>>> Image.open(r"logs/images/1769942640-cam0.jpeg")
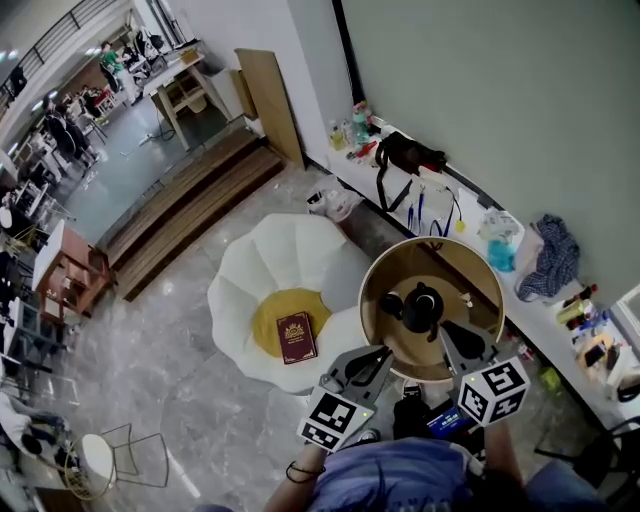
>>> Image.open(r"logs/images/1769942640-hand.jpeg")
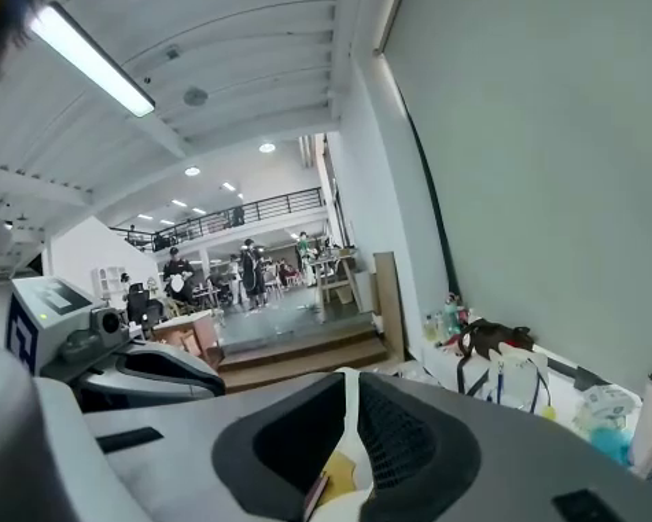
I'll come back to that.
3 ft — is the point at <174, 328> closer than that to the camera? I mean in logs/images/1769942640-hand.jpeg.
No
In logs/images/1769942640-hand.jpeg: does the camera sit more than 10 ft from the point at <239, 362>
No
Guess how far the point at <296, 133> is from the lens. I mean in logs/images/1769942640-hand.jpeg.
About 7.6 ft
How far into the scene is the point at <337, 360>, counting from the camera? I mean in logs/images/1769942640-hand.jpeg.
About 6.1 ft
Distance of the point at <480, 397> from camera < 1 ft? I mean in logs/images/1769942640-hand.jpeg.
No
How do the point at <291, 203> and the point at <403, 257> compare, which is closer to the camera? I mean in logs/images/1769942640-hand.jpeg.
The point at <403, 257>
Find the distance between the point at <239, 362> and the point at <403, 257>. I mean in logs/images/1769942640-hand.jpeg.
About 6.6 ft
